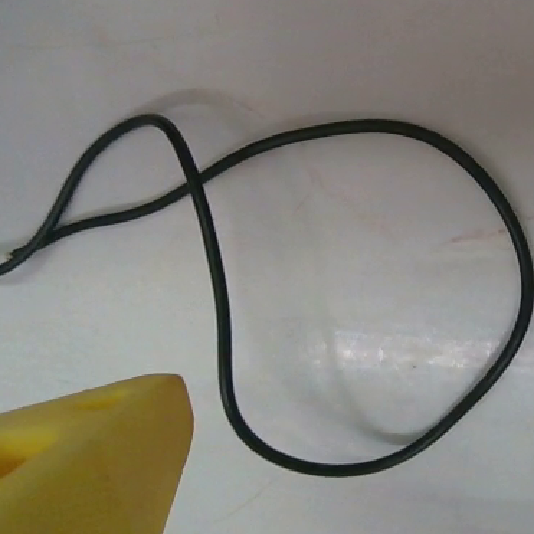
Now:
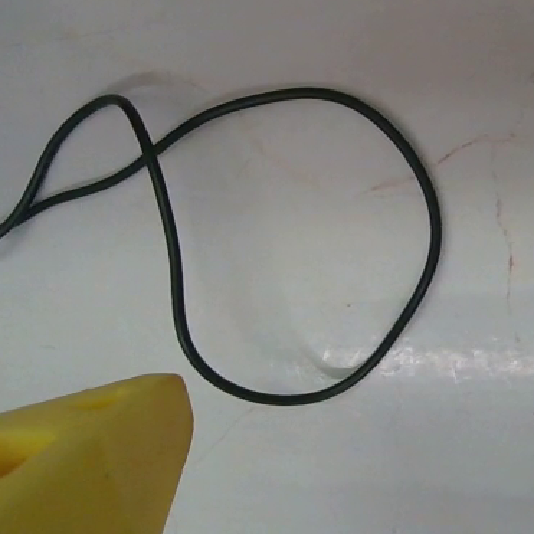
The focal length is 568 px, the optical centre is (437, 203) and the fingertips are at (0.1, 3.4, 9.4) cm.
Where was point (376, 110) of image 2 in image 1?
[466, 151]
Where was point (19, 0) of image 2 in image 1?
out of view
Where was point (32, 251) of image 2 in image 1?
[53, 278]
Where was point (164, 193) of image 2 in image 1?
[210, 226]
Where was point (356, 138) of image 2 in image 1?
[437, 182]
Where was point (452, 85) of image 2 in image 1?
out of view
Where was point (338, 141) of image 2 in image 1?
[417, 184]
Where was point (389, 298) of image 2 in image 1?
[464, 362]
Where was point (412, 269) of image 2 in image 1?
[494, 332]
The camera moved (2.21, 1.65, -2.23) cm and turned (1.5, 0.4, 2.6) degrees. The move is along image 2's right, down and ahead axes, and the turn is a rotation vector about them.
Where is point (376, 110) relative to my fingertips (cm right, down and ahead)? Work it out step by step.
Same point in image 1: (466, 151)
Lens distortion: small
With the camera's turn undone = (466, 151) rotated by (-1.5, -0.4, -2.6) degrees = (460, 165)
Disparity in x = 460 - 376 = 84 px
Pixels from centre = 460 - 437 = 23 px
Depth = (focal length · move right - pixels from centre · move ahead) / disparity = (568 · 2.21 - 23 · (-2.23)) / 84 = (1255.28 - (-51.29)) / 84 = 1306.57 / 84 = 15.6 cm
Right of the camera = (x - centre x) · depth / focal length = (376 - 437) · 15.6 / 568 = -1.7 cm
Down from the camera = (y - centre y) · depth / focal length = (110 - 203) · 15.6 / 568 = -2.6 cm
From the fingertips = (right, down, depth) - fingertips = (-1.7, -2.6, 15.6) - (0.1, 3.4, 9.4) = (-1.8, -6.0, 6.2) cm
If I closed now, would that point be between the fingertips? no
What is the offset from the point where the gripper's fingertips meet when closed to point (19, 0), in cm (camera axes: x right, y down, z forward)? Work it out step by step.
Same point in image 1: out of view, so can't triangulate
Estimated depth ≈ 17.2 cm
Right of the camera ≈ -12.8 cm
Down from the camera ≈ -6.2 cm
From the fingertips = (right, down, depth) - fingertips = (-12.8, -6.2, 17.2) - (0.1, 3.4, 9.4) = (-12.9, -9.6, 7.8) cm
If I closed now, would that point be between the fingertips? no
